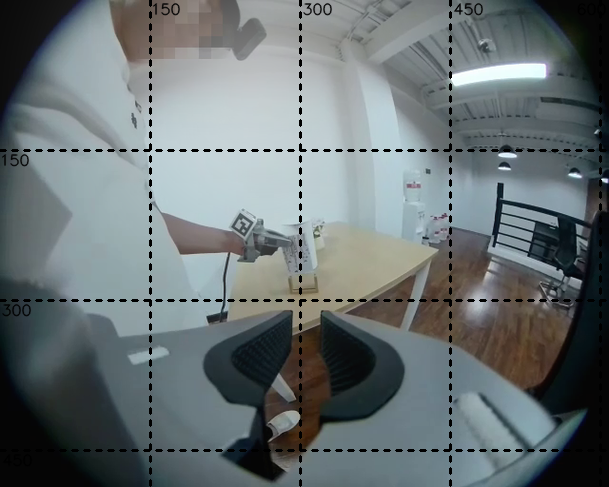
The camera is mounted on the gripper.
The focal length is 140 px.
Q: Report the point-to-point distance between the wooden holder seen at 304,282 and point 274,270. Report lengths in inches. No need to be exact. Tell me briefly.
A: Straight line: 8 inches.
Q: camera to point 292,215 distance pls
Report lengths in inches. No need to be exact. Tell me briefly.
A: It's roughly 50 inches from the lens.
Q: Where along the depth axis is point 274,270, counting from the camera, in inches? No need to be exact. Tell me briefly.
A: The depth is 27 inches.
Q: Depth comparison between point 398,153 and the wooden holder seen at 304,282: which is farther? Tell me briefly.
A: The farther one is point 398,153.
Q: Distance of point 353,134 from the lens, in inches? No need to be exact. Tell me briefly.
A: The depth is 49 inches.
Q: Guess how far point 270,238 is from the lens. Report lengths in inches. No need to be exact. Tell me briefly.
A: 17 inches or so.
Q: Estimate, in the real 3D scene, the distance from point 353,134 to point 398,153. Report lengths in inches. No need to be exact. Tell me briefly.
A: It's about 21 inches.
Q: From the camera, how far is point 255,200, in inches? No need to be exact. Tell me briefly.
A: 44 inches.
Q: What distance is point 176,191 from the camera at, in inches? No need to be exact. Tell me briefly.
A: Estimated at 34 inches.
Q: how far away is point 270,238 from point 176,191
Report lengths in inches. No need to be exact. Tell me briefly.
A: ~42 inches
